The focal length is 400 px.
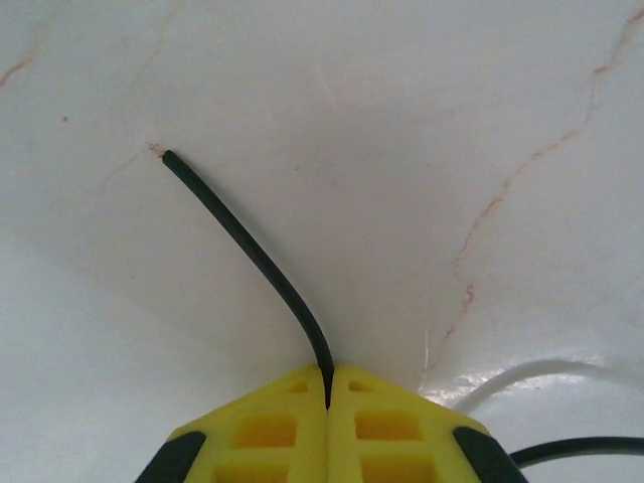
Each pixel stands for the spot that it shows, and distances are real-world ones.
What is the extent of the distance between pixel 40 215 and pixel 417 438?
0.092m

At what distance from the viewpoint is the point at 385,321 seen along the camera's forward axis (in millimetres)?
90

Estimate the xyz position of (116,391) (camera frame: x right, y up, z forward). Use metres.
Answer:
(-0.052, -0.038, 0.098)

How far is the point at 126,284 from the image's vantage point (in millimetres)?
92

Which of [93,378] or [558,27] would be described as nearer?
[558,27]

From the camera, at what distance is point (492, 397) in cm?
9.2

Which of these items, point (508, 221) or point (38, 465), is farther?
point (38, 465)

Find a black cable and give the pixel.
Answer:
(253, 253)

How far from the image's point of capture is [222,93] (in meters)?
0.081

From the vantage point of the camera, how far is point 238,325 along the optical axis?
0.092 meters

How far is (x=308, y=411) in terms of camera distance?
0.071 m

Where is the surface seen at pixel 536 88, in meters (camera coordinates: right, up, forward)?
(0.042, 0.030, 0.077)

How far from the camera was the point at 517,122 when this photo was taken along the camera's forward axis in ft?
0.259

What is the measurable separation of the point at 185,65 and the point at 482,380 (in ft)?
0.312

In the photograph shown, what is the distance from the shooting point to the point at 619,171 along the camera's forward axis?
0.080 meters

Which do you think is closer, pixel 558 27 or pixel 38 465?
pixel 558 27

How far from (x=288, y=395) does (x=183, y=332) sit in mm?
32

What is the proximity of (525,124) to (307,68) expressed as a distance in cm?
4.5
